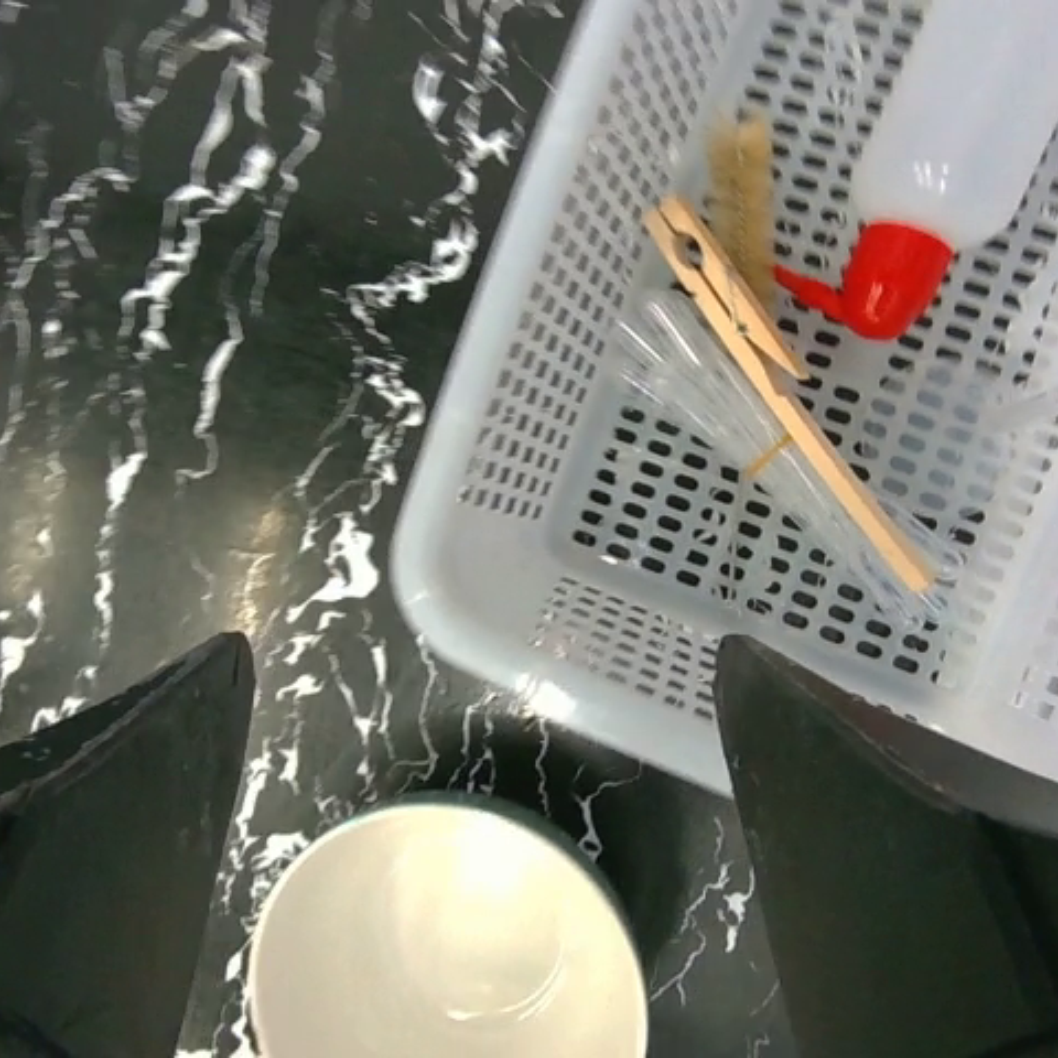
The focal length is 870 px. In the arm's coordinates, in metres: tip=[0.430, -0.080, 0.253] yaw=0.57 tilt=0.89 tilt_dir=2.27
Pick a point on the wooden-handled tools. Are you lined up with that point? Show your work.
Wooden-handled tools: pixel (781, 397)
Where the gripper would land, going straight down: (565, 593)
Gap right in the picture ≈ 0.082 m
Gap up in the picture ≈ 0.074 m
Picture right, in the arm's axes = (cos(yaw), sin(yaw)) = (cos(0.57), sin(0.57)) = (0.842, 0.540)
Picture up, in the arm's axes = (-sin(yaw), cos(yaw)) = (-0.540, 0.842)
Move = gap right * picture right + gap up * picture up = 0.082 * (0.842, 0.540) + 0.074 * (-0.540, 0.842) = (0.029, 0.107) m
Goal = tip + move = (0.430, -0.080) + (0.029, 0.107) = (0.459, 0.027) m
Distance to move = sqrt(0.029^2 + 0.107^2) = 0.111 m
Lined up (within 0.02 m)? 0.111 >= 0.02, so no
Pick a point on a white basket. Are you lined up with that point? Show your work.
White basket: pixel (505, 552)
Where the gripper would land, going straight down: (565, 593)
Gap right in the picture ≈ -0.022 m
Gap up in the picture ≈ 0.017 m
Picture right, in the arm's axes = (cos(yaw), sin(yaw)) = (cos(0.57), sin(0.57)) = (0.842, 0.540)
Picture up, in the arm's axes = (-sin(yaw), cos(yaw)) = (-0.540, 0.842)
Move = gap right * picture right + gap up * picture up = -0.022 * (0.842, 0.540) + 0.017 * (-0.540, 0.842) = (-0.028, 0.002) m
Goal = tip + move = (0.430, -0.080) + (-0.028, 0.002) = (0.402, -0.078) m
Distance to move = sqrt((-0.028)^2 + 0.002^2) = 0.028 m
Lined up (within 0.02 m)? 0.028 >= 0.02, so no
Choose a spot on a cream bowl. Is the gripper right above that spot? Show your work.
Cream bowl: pixel (441, 937)
Where the gripper would land, going straight down: (565, 593)
Gap right in the picture ≈ -0.060 m
Gap up in the picture ≈ -0.158 m
Picture right, in the arm's axes = (cos(yaw), sin(yaw)) = (cos(0.57), sin(0.57)) = (0.842, 0.540)
Picture up, in the arm's axes = (-sin(yaw), cos(yaw)) = (-0.540, 0.842)
Move = gap right * picture right + gap up * picture up = -0.060 * (0.842, 0.540) + (-0.158) * (-0.540, 0.842) = (0.035, -0.165) m
Goal = tip + move = (0.430, -0.080) + (0.035, -0.165) = (0.465, -0.245) m
Distance to move = sqrt(0.035^2 + (-0.165)^2) = 0.169 m
Lined up (within 0.02 m)? 0.169 >= 0.02, so no
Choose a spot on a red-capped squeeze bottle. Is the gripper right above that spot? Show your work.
Red-capped squeeze bottle: pixel (979, 133)
Where the gripper would land, going straight down: (565, 593)
Gap right in the picture ≈ 0.147 m
Gap up in the picture ≈ 0.161 m
Picture right, in the arm's axes = (cos(yaw), sin(yaw)) = (cos(0.57), sin(0.57)) = (0.842, 0.540)
Picture up, in the arm's axes = (-sin(yaw), cos(yaw)) = (-0.540, 0.842)
Move = gap right * picture right + gap up * picture up = 0.147 * (0.842, 0.540) + 0.161 * (-0.540, 0.842) = (0.037, 0.215) m
Goal = tip + move = (0.430, -0.080) + (0.037, 0.215) = (0.467, 0.135) m
Distance to move = sqrt(0.037^2 + 0.215^2) = 0.218 m
Lined up (within 0.02 m)? 0.218 >= 0.02, so no
